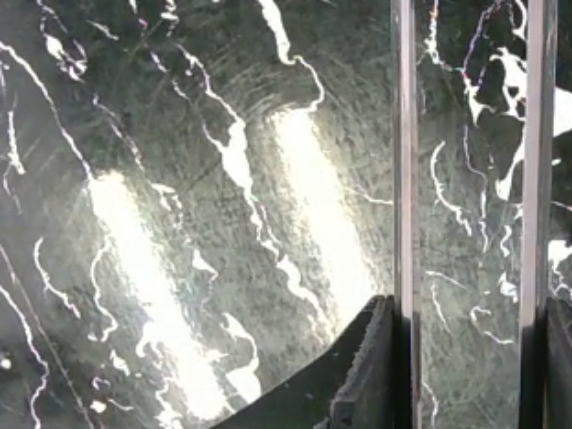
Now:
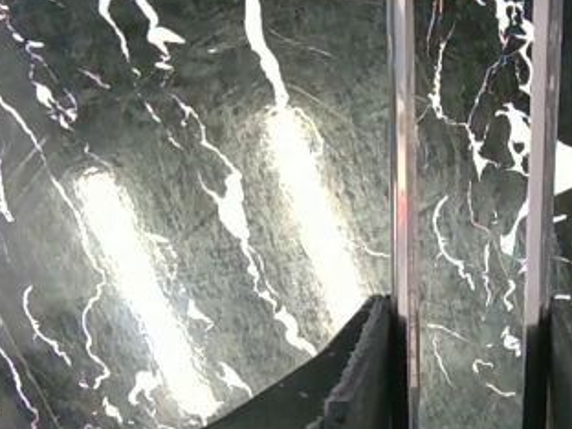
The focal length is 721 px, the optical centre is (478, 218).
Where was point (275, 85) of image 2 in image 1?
[277, 33]
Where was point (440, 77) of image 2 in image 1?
[436, 23]
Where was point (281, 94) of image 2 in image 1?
[283, 42]
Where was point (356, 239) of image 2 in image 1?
[356, 186]
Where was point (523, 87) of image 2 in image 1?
[516, 31]
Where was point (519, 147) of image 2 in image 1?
[514, 91]
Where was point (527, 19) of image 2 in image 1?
out of view
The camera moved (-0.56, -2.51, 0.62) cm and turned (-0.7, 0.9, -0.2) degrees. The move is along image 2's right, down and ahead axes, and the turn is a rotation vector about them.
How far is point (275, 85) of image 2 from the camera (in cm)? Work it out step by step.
Same point in image 1: (277, 33)
Lens distortion: small
With the camera's turn undone = (277, 33) rotated by (0.7, -0.9, 0.2) degrees = (265, 22)
Shift in y = 22 - 85 = -63 px
Pixels from centre = 22 - 218 = -196 px
Depth = (focal length × move down - pixels from centre × move ahead) / shift = (721 × (-2.51) - (-196) × 0.62) / (-63) = (-1809.71 - (-121.52)) / (-63) = -1688.19 / (-63) = 26.8 cm
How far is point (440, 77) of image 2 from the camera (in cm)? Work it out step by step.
Same point in image 1: (436, 23)
Lens distortion: small
With the camera's turn undone = (436, 23) rotated by (0.7, -0.9, 0.2) degrees = (425, 13)
Shift in y = 13 - 77 = -64 px
Pixels from centre = 13 - 218 = -205 px
Depth = (focal length × move down - pixels from centre × move ahead) / shift = (721 × (-2.51) - (-205) × 0.62) / (-64) = (-1809.71 - (-127.1)) / (-64) = -1682.61 / (-64) = 26.3 cm
